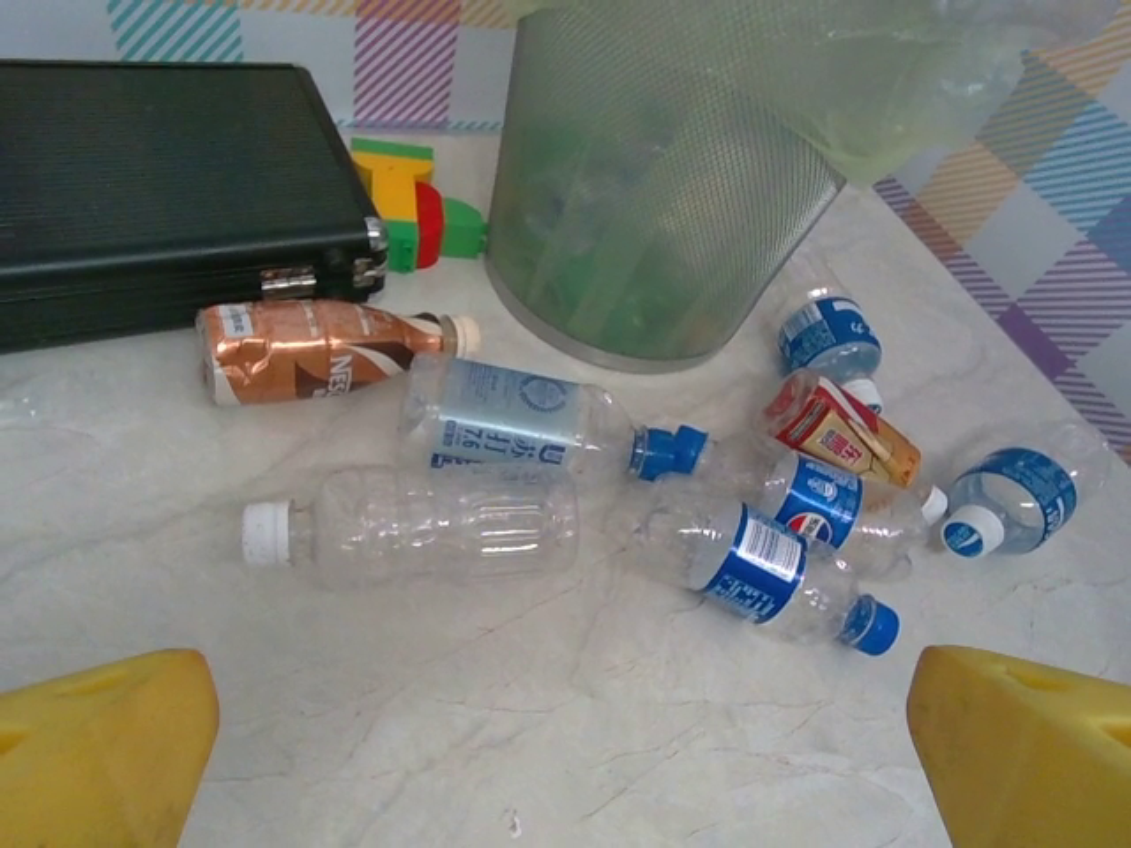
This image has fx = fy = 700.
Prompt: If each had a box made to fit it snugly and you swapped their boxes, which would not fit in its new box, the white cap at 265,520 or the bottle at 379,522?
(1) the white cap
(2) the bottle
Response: (2) the bottle

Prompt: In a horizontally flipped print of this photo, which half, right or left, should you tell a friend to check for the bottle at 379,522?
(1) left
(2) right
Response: (2) right

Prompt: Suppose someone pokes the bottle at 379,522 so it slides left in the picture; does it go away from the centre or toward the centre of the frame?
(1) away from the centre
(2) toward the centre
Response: (1) away from the centre

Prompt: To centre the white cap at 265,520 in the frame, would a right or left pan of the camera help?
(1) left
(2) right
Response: (1) left

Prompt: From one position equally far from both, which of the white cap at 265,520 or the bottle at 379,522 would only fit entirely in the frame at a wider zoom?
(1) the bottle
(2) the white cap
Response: (1) the bottle

